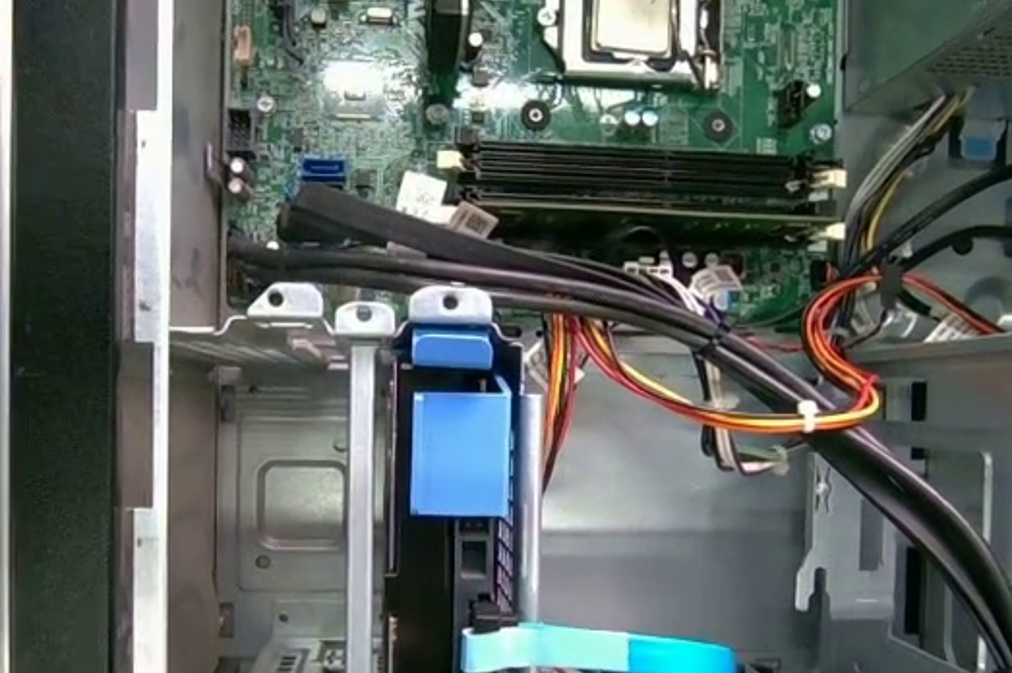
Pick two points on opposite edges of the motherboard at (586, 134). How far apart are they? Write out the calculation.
Physical size: about 24.4 cm
Endpoints: (225, 134), (833, 134)
Apparent size = 833 - 225 = 608 px
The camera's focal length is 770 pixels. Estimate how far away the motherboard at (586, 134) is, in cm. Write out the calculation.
Depth = focal length * physical size / apparent size = 770 * 24.4 / 608 = 30.9 cm
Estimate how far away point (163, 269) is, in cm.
14.7
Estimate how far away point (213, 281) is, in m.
0.283
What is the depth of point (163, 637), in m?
0.150
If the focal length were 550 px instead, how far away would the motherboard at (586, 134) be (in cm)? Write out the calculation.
Depth = focal length * physical size / apparent size = 550 * 24.4 / 608 = 22.1 cm
